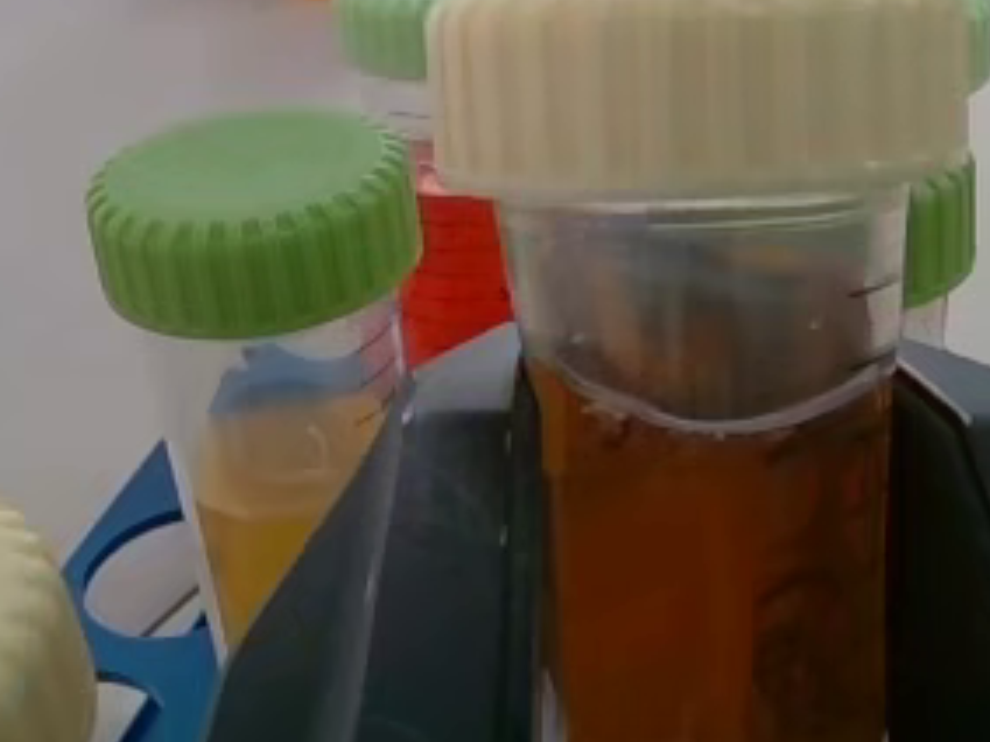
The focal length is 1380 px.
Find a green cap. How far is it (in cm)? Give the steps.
Location: (239, 229)
Edge pixels: (95, 248), (414, 202)
Span in pixels = √((414 − 95)² + (248 − 202)²) = 322 px
True span ≈ 3.5 cm
Depth = focal length × true span / span in pixels = 1380 × 3.5 / 322 = 15.0 cm
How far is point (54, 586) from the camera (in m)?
0.102
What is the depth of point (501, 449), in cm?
8.1
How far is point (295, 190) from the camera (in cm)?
14.9
